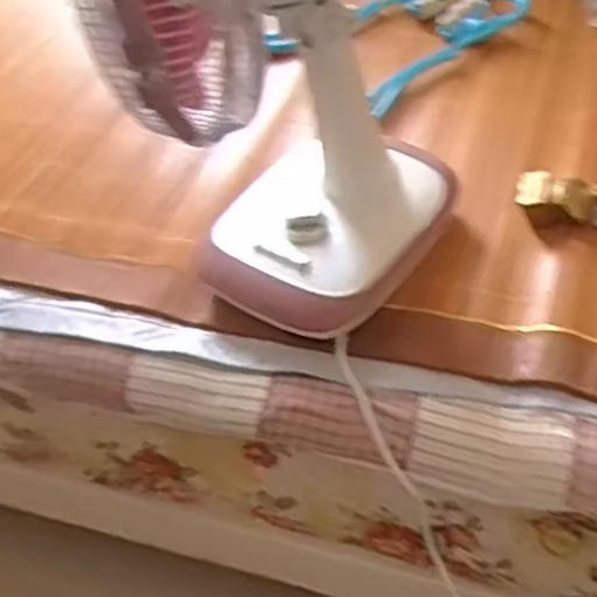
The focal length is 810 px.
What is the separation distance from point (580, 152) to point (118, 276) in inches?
20.94

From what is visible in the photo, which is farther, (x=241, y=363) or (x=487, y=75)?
(x=487, y=75)

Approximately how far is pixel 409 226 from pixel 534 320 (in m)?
0.153

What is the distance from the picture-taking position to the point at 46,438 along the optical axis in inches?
36.72

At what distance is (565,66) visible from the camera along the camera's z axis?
1.004 m

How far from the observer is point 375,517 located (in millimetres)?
815

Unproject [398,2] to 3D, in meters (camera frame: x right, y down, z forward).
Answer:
(0.147, -0.439, 1.150)

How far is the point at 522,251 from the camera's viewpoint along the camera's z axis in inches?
31.61

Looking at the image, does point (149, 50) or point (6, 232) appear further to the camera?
point (6, 232)

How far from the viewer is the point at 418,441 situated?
0.710 meters

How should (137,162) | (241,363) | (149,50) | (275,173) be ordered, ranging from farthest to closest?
(137,162) → (275,173) → (241,363) → (149,50)

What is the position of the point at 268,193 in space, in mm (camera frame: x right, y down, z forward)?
(-31, -112, 863)

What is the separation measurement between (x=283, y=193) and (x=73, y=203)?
270mm

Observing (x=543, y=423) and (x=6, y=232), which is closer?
(x=543, y=423)

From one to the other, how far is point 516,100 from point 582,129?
0.100 metres

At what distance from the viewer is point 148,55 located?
0.506 metres

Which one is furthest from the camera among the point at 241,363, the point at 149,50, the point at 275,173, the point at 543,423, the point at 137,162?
the point at 137,162

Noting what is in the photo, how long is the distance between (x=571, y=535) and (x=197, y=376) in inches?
14.71

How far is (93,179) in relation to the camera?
98.6 cm

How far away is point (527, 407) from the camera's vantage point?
0.693 m

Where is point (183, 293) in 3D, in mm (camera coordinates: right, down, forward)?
(-111, -7, 822)

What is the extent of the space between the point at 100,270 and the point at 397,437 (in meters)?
0.376

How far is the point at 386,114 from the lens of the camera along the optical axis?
38.62 inches
